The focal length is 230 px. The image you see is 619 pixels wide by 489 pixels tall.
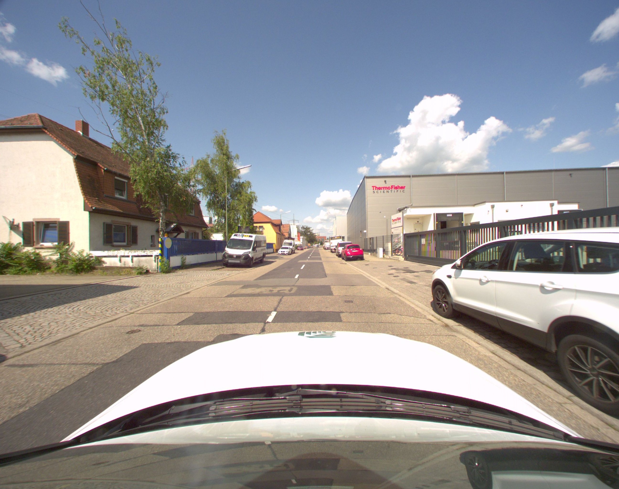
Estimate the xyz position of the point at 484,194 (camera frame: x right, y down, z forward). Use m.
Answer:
(22.51, -6.36, 30.60)

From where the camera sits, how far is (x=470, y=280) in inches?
154

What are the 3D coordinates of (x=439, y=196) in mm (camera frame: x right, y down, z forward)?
(16887, -6215, 31087)

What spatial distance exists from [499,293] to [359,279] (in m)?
6.91

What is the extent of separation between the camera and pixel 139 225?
17.1 m

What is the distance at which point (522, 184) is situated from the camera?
30.2m

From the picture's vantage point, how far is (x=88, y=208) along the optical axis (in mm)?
12967

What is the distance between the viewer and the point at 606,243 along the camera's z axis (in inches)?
86.8

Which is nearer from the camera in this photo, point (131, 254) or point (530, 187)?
point (131, 254)

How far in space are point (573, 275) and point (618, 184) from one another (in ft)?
149

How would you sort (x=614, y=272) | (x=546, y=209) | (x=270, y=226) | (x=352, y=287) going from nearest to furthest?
(x=614, y=272) → (x=352, y=287) → (x=546, y=209) → (x=270, y=226)

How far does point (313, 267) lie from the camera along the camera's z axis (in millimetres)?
15270

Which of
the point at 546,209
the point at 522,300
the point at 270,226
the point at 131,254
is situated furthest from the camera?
the point at 270,226

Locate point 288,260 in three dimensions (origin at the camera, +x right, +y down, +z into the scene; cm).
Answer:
(-248, 172, 2288)

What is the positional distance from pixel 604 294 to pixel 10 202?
23.2 meters

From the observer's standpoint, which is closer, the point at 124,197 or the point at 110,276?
the point at 110,276

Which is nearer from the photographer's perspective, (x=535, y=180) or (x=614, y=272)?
(x=614, y=272)

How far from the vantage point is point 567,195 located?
29.7 metres

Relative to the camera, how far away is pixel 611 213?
546 cm

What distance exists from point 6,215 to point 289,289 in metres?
18.0

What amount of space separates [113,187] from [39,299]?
10.9 m

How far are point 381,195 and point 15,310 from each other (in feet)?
104

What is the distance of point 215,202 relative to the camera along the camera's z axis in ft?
77.7
